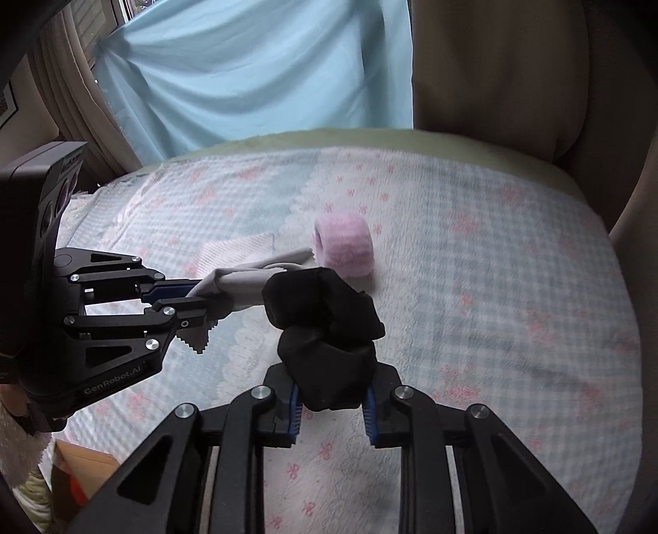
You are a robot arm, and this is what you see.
Which object, the spot at x=471, y=100 or the pink fuzzy roll at x=345, y=242, has more distance to the camera?
Answer: The spot at x=471, y=100.
Depth reading at the white embossed tissue at x=238, y=248?
Answer: 0.320 m.
Length of the straight line joining the white embossed tissue at x=238, y=248 and the blue curtain at x=246, y=74?
Answer: 0.653 m.
